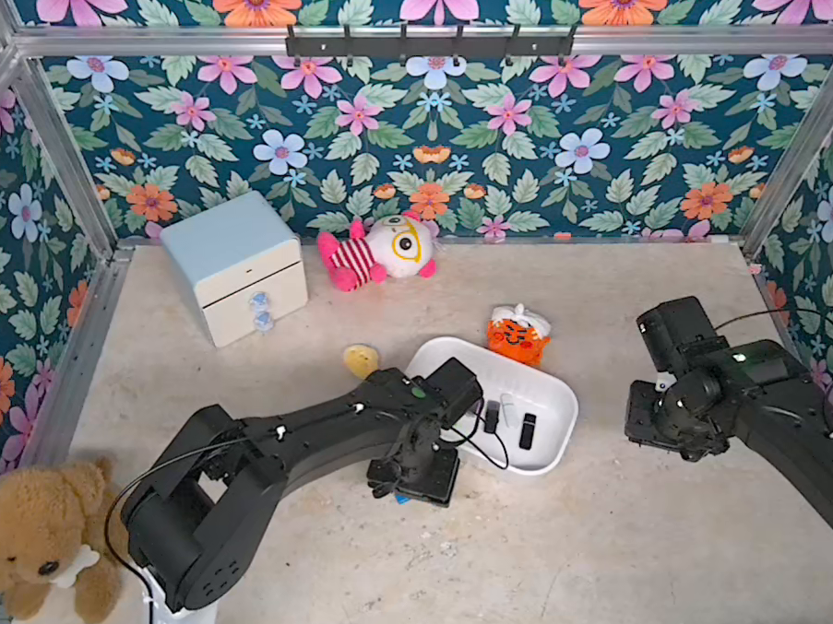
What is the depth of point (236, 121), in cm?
107.3
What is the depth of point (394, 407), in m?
0.644
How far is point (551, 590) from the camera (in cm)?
84.8
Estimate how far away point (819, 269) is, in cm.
108.7
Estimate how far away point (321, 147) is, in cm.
111.6
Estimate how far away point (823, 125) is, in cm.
105.3
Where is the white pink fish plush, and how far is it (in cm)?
(376, 250), 112.6 cm
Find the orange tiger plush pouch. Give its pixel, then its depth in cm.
(520, 333), 103.4 cm
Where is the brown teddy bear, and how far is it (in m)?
(28, 532), 0.700 m
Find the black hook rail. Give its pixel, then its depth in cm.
(348, 44), 93.8 cm
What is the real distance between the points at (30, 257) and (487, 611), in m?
0.844
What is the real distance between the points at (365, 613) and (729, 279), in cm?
83.5
